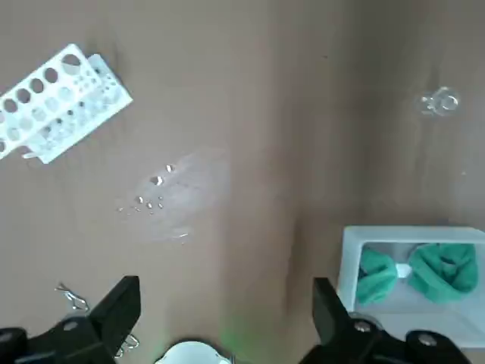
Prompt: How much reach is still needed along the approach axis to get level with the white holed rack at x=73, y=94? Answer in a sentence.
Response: Only counting the approach direction, the white holed rack at x=73, y=94 is forward of the fingertip plane by 32.1 cm.

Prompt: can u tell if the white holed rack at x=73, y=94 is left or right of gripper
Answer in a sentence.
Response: To grasp the white holed rack at x=73, y=94, the jaws have to slide left.

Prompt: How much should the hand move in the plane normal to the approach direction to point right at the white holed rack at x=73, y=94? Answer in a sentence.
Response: The sideways and vertical offset from the gripper's axis to the white holed rack at x=73, y=94 is 26.6 cm to the left and 15.5 cm up.

